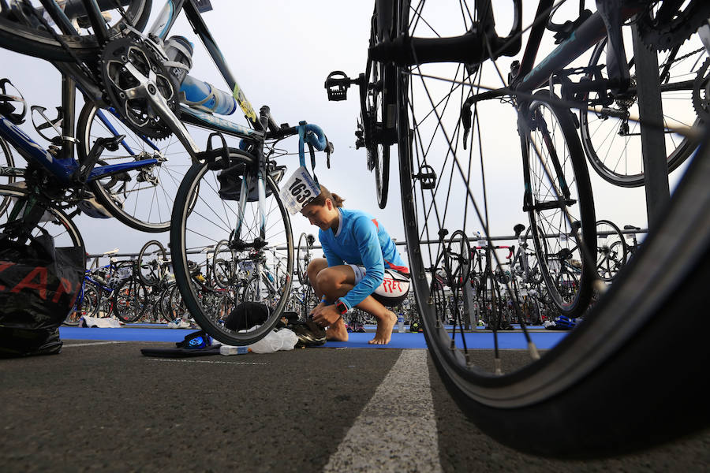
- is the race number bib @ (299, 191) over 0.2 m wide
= nope
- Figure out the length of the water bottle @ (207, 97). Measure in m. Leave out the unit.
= 0.21
